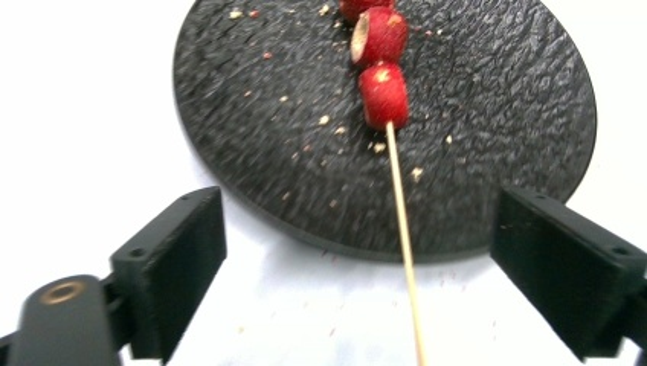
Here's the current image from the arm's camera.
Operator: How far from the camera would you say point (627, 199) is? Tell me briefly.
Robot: Roughly 17 centimeters from the viewpoint.
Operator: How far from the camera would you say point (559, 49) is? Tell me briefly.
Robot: Roughly 18 centimeters from the viewpoint.
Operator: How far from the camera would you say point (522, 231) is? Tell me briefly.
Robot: Roughly 8 centimeters from the viewpoint.
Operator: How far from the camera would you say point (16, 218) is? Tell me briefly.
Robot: Roughly 14 centimeters from the viewpoint.
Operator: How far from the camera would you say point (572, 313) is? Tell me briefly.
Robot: Roughly 7 centimeters from the viewpoint.
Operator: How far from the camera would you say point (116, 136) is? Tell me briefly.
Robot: Roughly 16 centimeters from the viewpoint.
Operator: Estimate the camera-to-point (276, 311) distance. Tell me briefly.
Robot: The depth is 13 centimeters.
